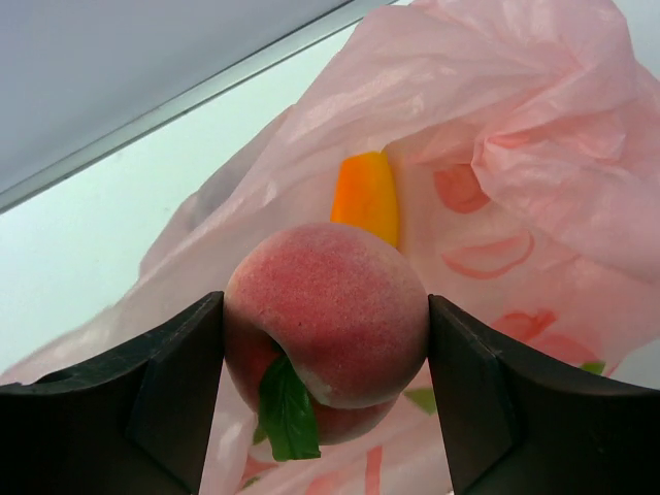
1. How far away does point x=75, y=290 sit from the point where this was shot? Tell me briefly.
16.4 inches or so.
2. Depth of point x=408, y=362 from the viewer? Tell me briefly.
The depth is 4.8 inches.
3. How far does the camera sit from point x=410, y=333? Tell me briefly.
4.8 inches.
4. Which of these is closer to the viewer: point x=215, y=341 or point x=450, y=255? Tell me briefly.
Looks like point x=215, y=341.
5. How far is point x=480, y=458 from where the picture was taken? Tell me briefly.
The depth is 3.7 inches.
